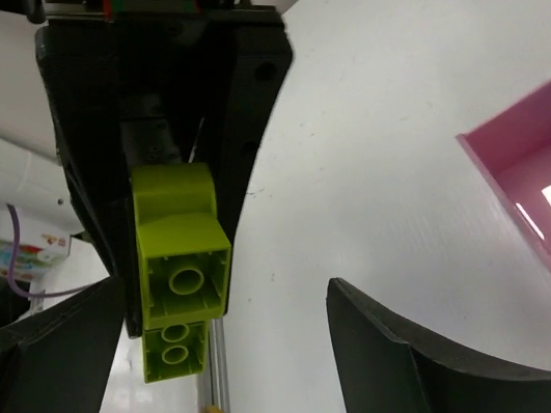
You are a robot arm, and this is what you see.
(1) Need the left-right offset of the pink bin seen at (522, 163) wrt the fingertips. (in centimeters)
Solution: Right by 22.2 centimeters
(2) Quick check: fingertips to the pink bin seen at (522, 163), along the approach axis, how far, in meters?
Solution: 0.161 meters
